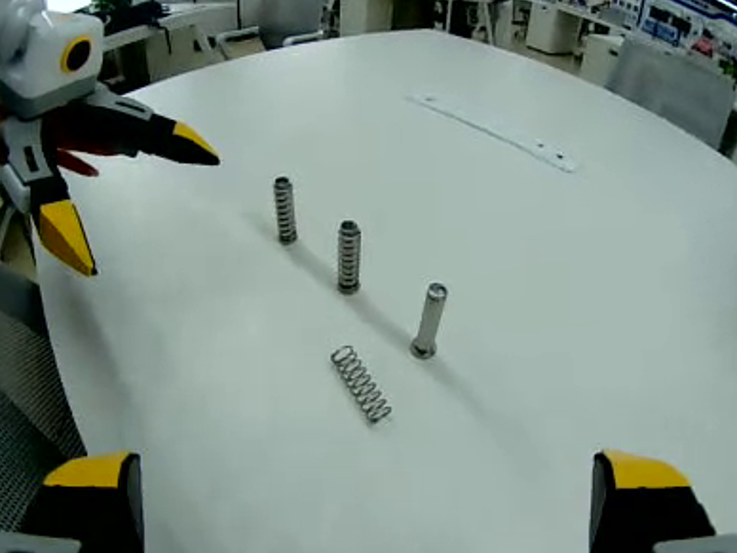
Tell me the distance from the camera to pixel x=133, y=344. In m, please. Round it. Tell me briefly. 0.26m, roughly.
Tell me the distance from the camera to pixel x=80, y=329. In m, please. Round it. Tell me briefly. 0.26m, roughly.
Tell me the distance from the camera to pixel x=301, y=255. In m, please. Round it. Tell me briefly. 0.33m, roughly.
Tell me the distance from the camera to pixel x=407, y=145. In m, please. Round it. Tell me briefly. 0.48m, roughly.
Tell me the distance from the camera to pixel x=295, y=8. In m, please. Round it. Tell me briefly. 2.16m, roughly.
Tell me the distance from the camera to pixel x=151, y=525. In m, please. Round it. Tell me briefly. 0.17m, roughly.
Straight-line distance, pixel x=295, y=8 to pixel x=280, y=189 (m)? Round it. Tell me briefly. Around 2.54m, point to point.
